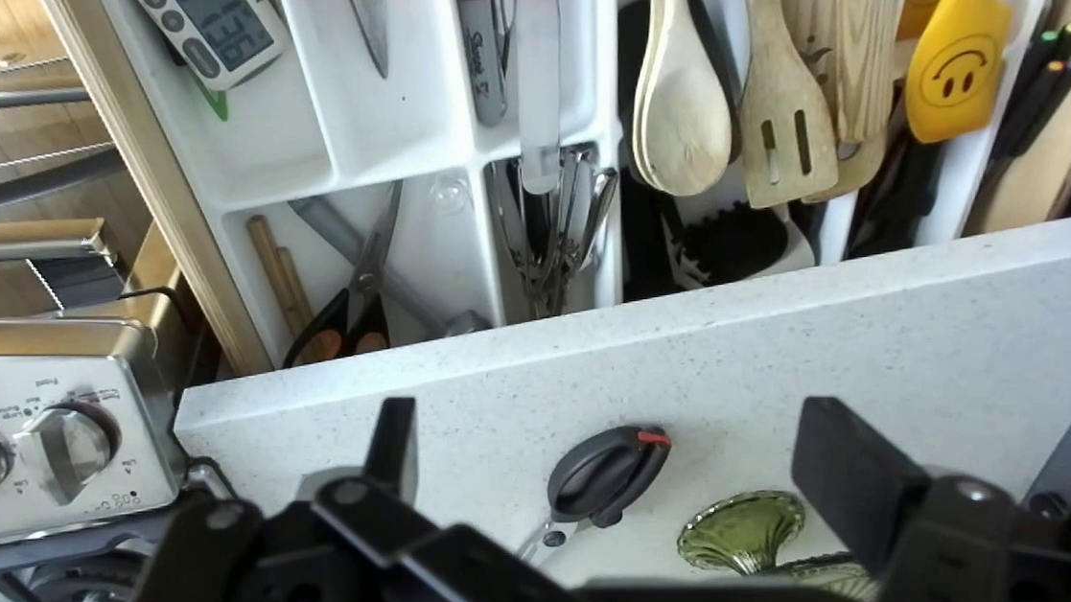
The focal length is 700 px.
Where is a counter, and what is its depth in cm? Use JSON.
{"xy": [466, 423], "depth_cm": 48.6}
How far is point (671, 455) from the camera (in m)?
0.541
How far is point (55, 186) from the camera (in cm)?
74.5
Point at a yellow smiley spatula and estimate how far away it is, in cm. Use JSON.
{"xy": [958, 71], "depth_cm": 46.2}
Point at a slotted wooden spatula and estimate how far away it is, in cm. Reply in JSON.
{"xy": [787, 144], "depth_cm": 47.6}
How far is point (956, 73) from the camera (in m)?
0.463
